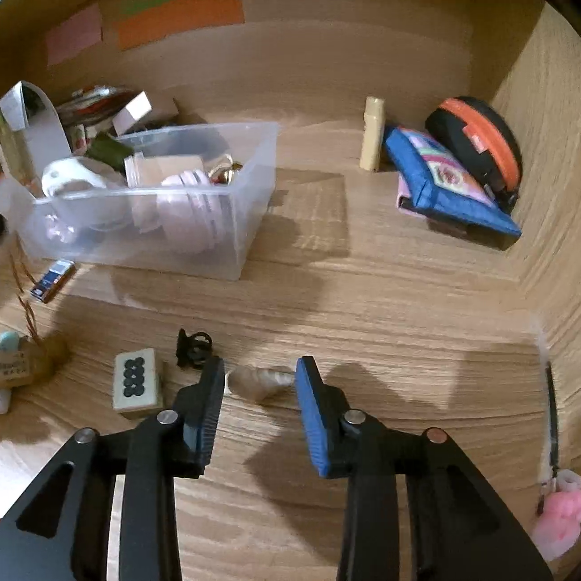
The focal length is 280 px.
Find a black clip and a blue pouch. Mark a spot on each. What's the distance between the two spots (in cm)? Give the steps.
Black clip: pixel (194, 350), depth ≈ 14.8 cm
Blue pouch: pixel (444, 192), depth ≈ 17.9 cm
Difference in the image plane ≈ 22.3 cm
Depth difference = 17.9 − 14.8 = 3.1 cm
Distance = √(difference in the image plane² + depth difference²) = √(22.3² + 3.1²) = 22.5 cm
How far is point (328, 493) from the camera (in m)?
0.099
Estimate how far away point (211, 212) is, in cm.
15.0
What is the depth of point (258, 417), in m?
0.127
